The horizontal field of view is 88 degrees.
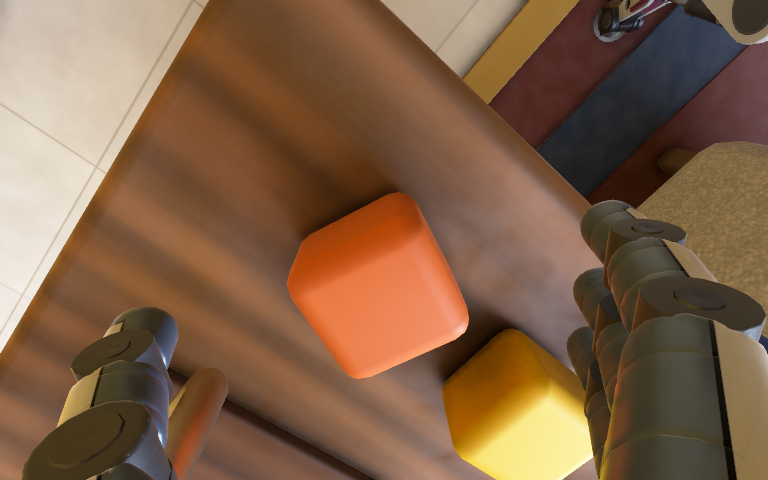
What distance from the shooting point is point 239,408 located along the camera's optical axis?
0.229 meters

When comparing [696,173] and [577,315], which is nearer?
[577,315]

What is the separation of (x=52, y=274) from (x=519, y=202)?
9.17 inches

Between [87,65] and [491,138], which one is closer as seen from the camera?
[491,138]

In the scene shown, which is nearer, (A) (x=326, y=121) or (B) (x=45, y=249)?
(A) (x=326, y=121)

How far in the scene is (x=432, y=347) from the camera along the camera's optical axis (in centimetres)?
16.2

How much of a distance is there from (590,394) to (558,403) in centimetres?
6.4

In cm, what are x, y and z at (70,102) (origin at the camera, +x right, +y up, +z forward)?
(-69.8, 30.6, 88.9)

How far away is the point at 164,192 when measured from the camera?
182 millimetres

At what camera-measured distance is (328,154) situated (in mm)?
178

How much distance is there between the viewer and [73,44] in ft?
2.774

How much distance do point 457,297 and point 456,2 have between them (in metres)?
0.865

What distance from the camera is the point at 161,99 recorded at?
0.552 feet

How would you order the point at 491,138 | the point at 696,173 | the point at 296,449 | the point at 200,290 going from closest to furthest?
1. the point at 491,138
2. the point at 200,290
3. the point at 296,449
4. the point at 696,173

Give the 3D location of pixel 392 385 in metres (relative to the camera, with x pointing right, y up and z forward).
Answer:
(0.005, -0.084, 0.230)

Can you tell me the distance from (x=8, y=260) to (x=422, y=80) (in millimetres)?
1316

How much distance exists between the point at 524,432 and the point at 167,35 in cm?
99.1

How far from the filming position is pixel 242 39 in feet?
0.523

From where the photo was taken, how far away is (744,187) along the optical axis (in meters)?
0.635

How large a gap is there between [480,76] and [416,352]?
83.2 centimetres

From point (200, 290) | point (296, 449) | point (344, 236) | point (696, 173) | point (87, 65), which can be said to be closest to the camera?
point (344, 236)

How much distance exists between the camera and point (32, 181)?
95.4cm

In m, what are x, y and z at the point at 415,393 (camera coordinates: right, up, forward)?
(0.018, -0.090, 0.233)
